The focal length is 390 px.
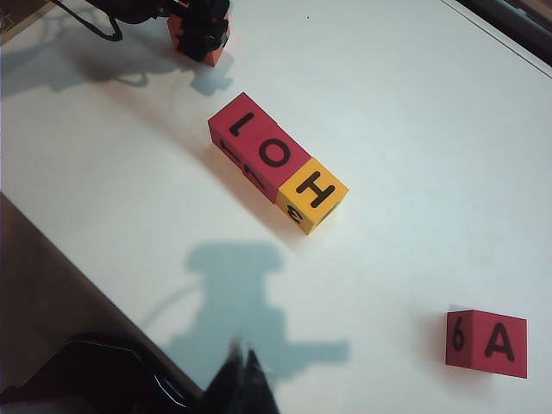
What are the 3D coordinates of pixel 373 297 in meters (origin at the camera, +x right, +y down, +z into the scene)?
(0.095, 0.094, 0.401)

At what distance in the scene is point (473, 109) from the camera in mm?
477

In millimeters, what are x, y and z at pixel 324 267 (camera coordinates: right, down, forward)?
(46, 65, 407)

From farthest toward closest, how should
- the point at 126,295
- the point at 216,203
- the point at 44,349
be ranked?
the point at 44,349 > the point at 216,203 > the point at 126,295

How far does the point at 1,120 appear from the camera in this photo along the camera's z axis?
432 millimetres

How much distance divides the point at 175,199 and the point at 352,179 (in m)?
0.195

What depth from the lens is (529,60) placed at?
50.5 centimetres

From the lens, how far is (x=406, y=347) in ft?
1.276

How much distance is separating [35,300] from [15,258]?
0.454 feet

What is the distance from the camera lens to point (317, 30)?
49.8 cm

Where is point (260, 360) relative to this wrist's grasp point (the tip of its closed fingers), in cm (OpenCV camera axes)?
(-1.1, 11.1, 28.0)

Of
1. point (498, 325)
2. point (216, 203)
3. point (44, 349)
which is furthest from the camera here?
point (44, 349)

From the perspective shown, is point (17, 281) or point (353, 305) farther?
point (17, 281)

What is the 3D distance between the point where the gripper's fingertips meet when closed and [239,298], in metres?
0.303

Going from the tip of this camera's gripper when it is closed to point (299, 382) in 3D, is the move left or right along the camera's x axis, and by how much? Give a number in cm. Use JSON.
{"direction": "right", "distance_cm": 2.7}

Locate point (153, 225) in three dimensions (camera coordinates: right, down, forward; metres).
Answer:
(-0.133, 0.021, 0.409)

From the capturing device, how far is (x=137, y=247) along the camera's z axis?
400 millimetres

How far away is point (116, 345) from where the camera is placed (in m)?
1.002

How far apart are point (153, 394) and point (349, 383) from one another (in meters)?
0.741

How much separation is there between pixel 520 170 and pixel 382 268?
207 mm

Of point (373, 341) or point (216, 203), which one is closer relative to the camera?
point (373, 341)

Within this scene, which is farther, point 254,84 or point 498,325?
point 254,84

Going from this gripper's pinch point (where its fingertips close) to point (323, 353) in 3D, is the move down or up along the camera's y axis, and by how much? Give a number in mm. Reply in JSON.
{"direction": "down", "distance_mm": 106}

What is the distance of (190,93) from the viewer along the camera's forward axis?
458 millimetres

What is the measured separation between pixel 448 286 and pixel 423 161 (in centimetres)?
14.2

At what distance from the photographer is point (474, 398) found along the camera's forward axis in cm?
37.9

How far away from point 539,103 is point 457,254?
0.230 m
